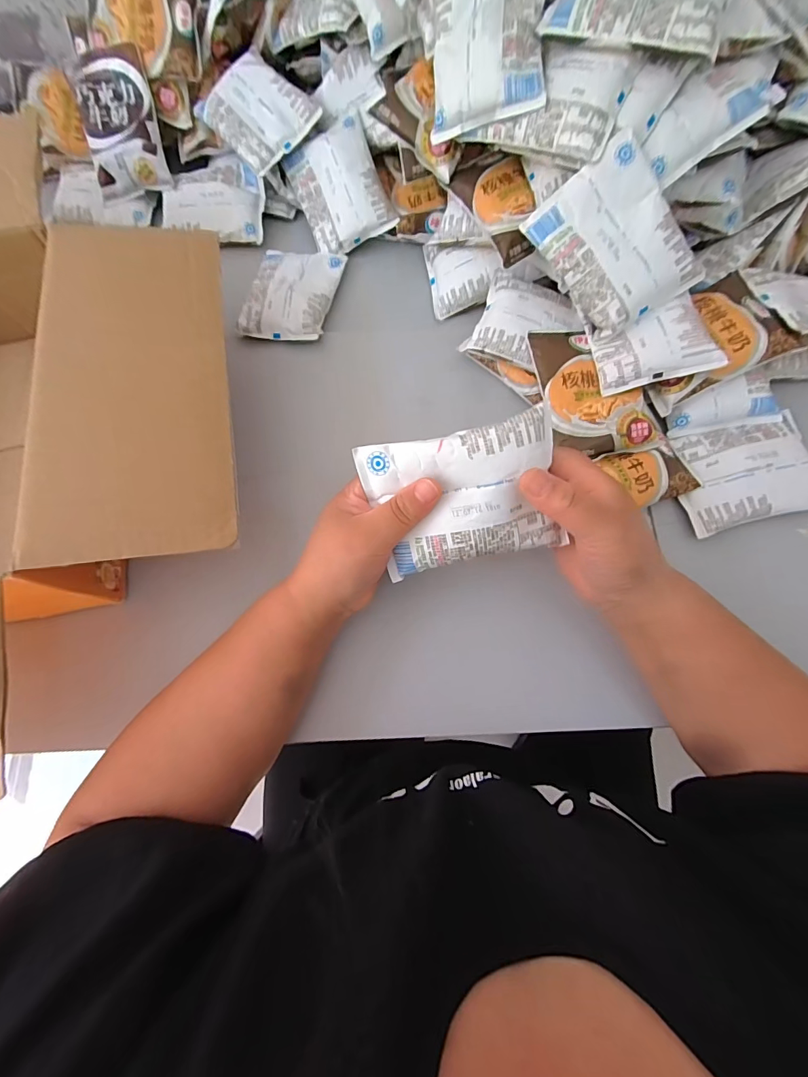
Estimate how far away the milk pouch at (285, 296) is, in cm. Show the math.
Endpoints: (241, 335), (346, 258)
Physical size ≈ 14.2 cm
Size in the image = √((346 − 241)² + (335 − 258)²) = 130 px
Focal length ≈ 420 px
Distance from the camera = focal length × physical size ÷ size in the image = 420 × 14.2 ÷ 130 = 45.9 cm
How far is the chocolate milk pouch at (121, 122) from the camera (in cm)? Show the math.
Endpoints: (103, 49), (137, 194)
Physical size ≈ 16.6 cm
Size in the image = √((137 − 103)² + (194 − 49)²) = 149 px
Distance from the camera = focal length × physical size ÷ size in the image = 420 × 16.6 ÷ 149 = 46.8 cm
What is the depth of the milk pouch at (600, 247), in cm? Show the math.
Endpoints: (572, 175), (658, 307)
Physical size ≈ 13.3 cm
Size in the image = √((658 − 572)² + (307 − 175)²) = 158 px
Distance from the camera = focal length × physical size ÷ size in the image = 420 × 13.3 ÷ 158 = 35.4 cm
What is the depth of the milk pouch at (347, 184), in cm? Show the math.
Endpoints: (317, 135), (365, 243)
Physical size ≈ 13.3 cm
Size in the image = √((365 − 317)² + (243 − 135)²) = 118 px
Distance from the camera = focal length × physical size ÷ size in the image = 420 × 13.3 ÷ 118 = 47.3 cm
